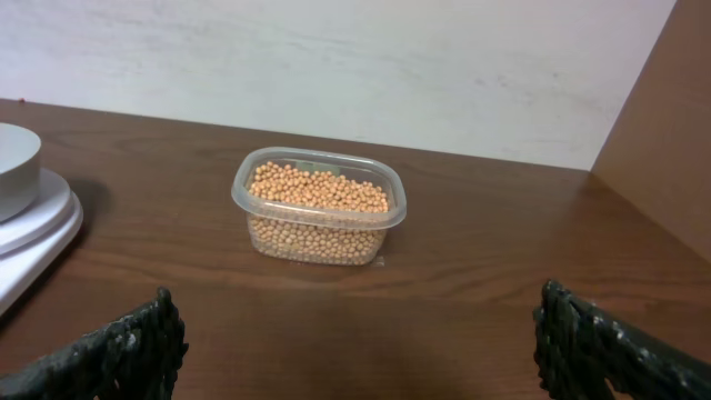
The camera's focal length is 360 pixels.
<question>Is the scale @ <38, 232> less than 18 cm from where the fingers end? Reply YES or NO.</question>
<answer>NO</answer>
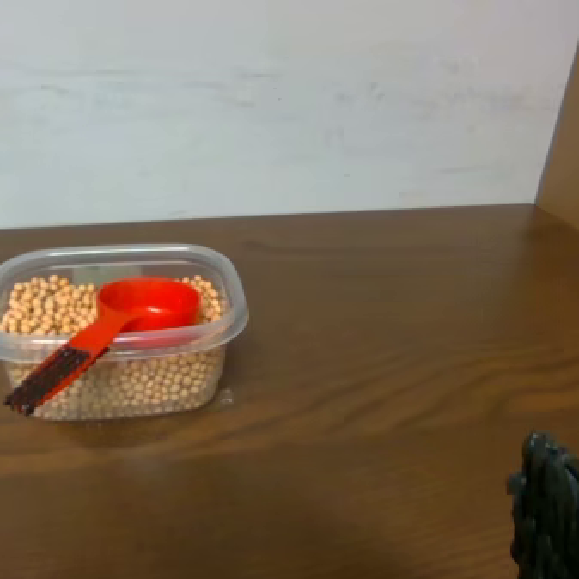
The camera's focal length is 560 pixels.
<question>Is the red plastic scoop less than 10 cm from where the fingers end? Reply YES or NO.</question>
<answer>NO</answer>
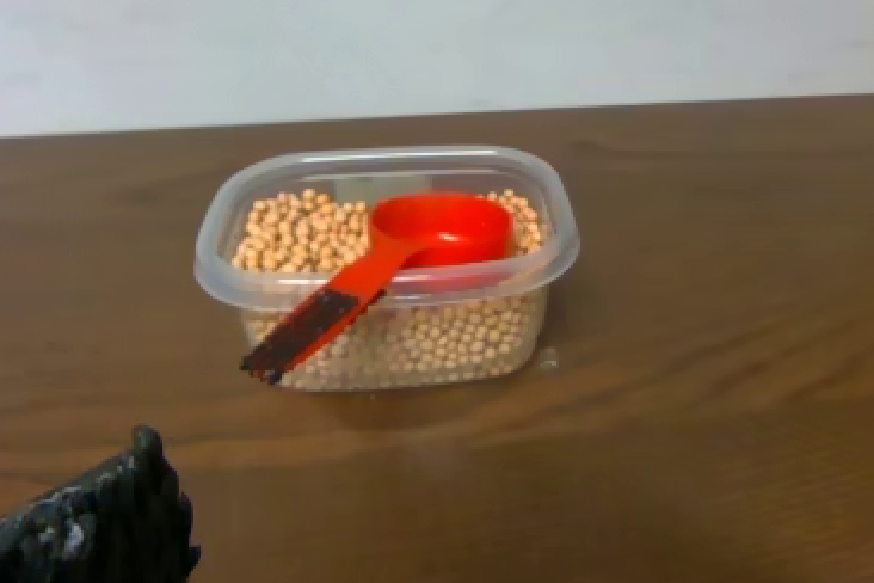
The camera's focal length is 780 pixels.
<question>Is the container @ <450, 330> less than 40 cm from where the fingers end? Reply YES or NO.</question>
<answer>YES</answer>
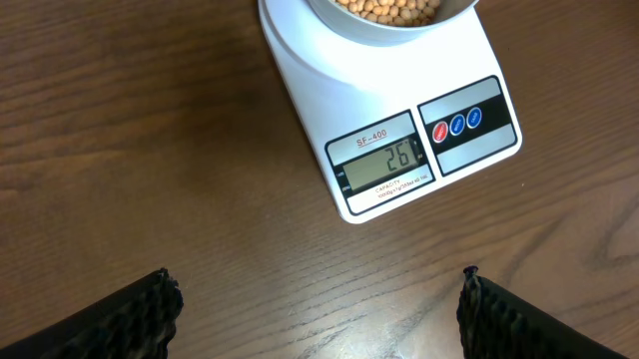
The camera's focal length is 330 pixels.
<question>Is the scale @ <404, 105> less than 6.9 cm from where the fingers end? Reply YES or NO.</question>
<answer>NO</answer>
